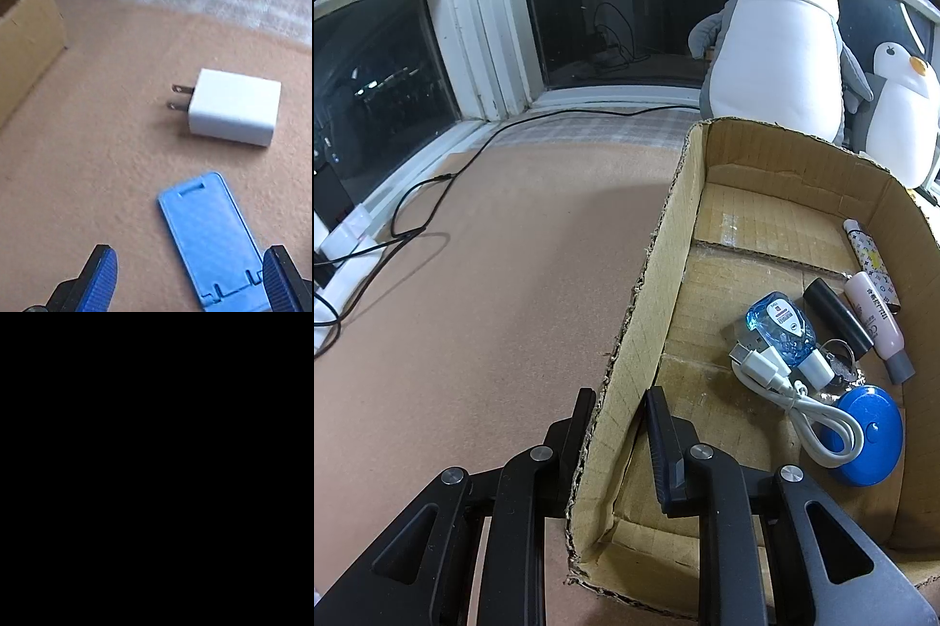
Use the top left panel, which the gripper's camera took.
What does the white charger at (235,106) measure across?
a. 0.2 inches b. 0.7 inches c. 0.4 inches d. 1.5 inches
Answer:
d. 1.5 inches
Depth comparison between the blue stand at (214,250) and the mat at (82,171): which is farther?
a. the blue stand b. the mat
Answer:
b. the mat
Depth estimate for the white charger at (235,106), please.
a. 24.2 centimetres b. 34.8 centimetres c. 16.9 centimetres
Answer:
c. 16.9 centimetres
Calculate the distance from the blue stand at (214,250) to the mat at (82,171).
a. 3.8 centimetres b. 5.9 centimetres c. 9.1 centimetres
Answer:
c. 9.1 centimetres
